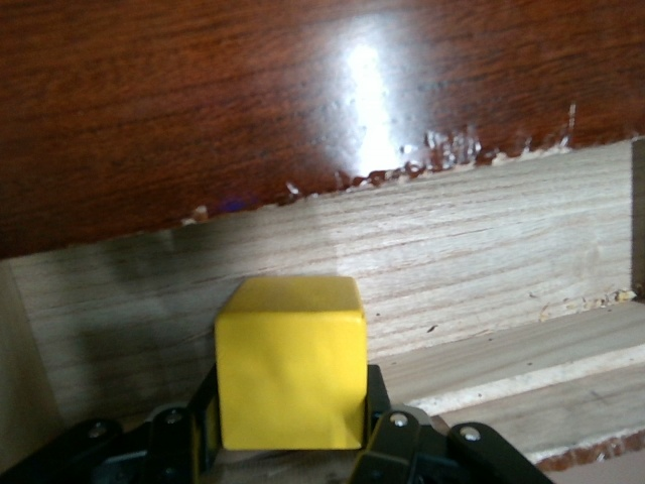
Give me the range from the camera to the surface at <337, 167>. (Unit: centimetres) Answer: 8.9 cm from the camera.
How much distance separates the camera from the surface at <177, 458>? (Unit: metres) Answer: 0.093 m from the camera.
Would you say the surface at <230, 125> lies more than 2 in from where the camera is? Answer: Yes.
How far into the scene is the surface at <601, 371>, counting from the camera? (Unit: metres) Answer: The surface at <601, 371> sits about 0.171 m away.
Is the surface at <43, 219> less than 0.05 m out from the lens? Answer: No.
